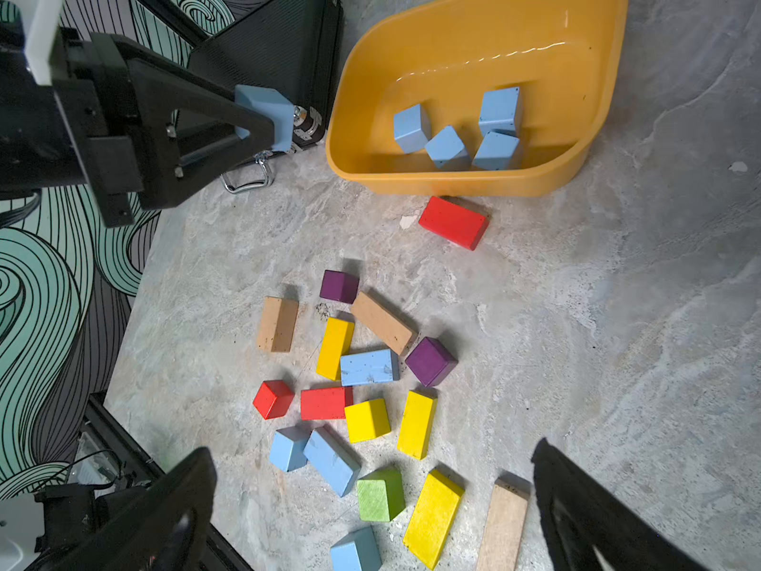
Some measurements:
- Sorting by position in the frame with the lowest in the image listed first, which of the green cube at pixel (381, 502) or the yellow bar at pixel (337, 338) comes first?
[A] the green cube [B] the yellow bar
- [A] the green cube
- In the camera's view, would moving the gripper a little to the right bring it sideways nearer to the purple cube at pixel (429, 359)?
[A] yes [B] no
- [A] yes
- Suppose the photo is turned upside down. Does the yellow bar at pixel (337, 338) end up nearer the top than the green cube at pixel (381, 502)?
[A] no [B] yes
- [A] no
